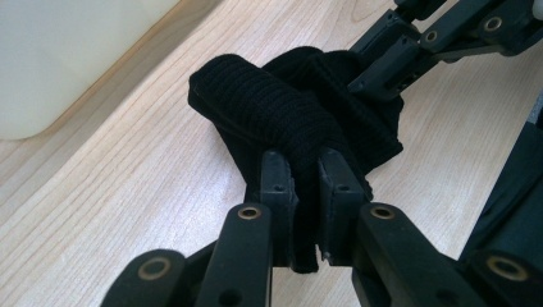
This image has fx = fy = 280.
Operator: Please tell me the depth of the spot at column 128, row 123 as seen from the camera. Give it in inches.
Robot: 6.8 inches
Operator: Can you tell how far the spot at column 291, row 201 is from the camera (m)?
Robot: 0.080 metres
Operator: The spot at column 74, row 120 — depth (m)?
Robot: 0.172 metres
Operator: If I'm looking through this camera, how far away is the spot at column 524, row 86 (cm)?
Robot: 19.2 centimetres
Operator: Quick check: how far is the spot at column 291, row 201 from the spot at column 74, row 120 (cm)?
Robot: 16.1 centimetres
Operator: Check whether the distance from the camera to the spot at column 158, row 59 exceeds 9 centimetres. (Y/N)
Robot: Y
